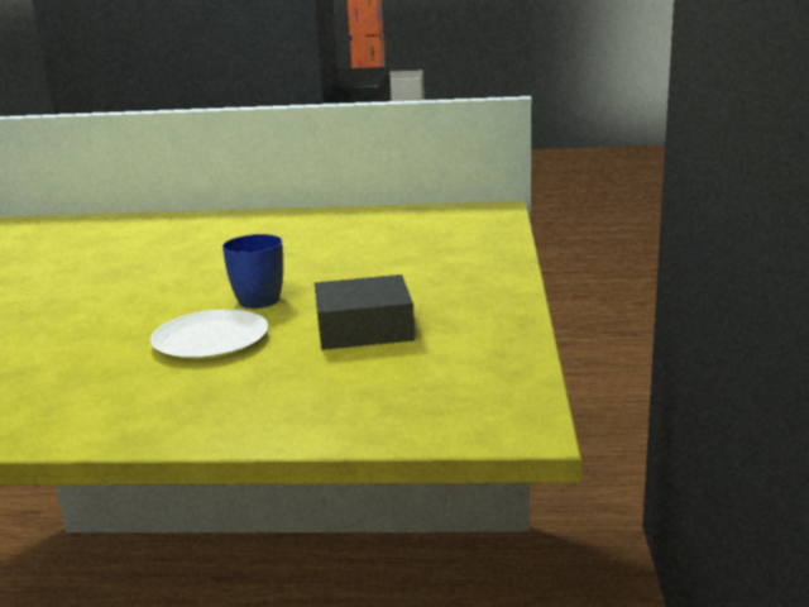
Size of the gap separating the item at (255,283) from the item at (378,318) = 7.5cm
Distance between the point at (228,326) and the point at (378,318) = 22.3cm
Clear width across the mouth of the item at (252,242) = 8.2cm
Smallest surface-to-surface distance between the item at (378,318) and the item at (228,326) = 6.6cm
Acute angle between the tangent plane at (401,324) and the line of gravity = 0 deg
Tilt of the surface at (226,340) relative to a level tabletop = 0 deg
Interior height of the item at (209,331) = 1.0cm
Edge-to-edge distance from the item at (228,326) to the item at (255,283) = 3.2cm
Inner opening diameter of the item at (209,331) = 14.7cm
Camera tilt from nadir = 68 deg
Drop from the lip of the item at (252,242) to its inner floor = 8.5cm
